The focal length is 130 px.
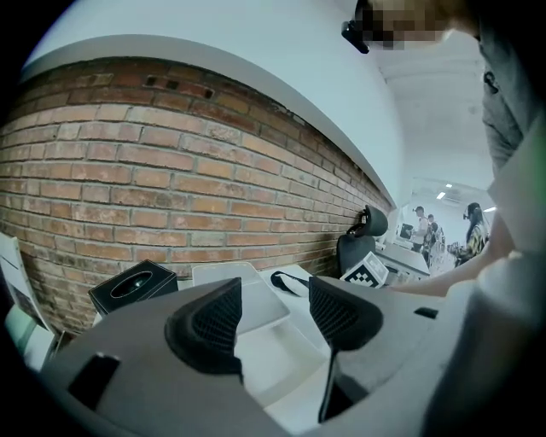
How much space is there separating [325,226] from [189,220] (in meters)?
0.705

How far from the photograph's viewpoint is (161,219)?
0.304 m

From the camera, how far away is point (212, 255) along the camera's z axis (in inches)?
16.34

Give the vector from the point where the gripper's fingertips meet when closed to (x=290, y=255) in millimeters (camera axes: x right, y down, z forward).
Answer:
(73, 147, 528)

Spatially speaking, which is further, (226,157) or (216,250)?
(216,250)

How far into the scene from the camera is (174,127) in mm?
262

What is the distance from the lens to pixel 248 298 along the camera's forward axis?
0.287m

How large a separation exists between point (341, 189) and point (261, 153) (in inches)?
23.41

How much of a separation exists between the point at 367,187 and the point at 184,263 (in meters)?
1.417

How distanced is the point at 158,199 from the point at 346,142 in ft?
2.564

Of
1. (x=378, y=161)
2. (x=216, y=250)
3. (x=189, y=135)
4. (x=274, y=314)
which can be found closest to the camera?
(x=274, y=314)

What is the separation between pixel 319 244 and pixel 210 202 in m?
0.656

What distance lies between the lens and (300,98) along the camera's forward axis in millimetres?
320

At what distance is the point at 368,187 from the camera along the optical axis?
1.068 m

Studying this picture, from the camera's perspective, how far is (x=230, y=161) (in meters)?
0.381

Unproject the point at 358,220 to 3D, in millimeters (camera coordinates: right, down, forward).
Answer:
(781, 37, 1068)

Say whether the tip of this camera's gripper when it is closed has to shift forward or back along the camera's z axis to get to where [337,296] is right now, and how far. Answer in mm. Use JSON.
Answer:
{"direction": "back", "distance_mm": 47}

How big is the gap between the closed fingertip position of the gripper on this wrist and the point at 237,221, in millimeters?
362

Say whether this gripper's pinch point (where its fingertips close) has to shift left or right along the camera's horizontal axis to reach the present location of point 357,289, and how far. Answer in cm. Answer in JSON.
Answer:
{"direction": "right", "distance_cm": 4.0}

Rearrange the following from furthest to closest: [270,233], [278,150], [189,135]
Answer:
1. [270,233]
2. [278,150]
3. [189,135]

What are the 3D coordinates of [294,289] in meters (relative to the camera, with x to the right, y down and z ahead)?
(0.072, 0.264, 0.423)

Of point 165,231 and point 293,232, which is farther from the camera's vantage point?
point 293,232

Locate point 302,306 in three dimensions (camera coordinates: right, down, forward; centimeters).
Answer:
(9.5, 30.9, 38.0)

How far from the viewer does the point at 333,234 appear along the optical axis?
83.6 cm

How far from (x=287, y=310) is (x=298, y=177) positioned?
493 mm

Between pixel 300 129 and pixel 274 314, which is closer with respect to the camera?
pixel 274 314

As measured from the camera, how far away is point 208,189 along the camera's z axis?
1.195ft
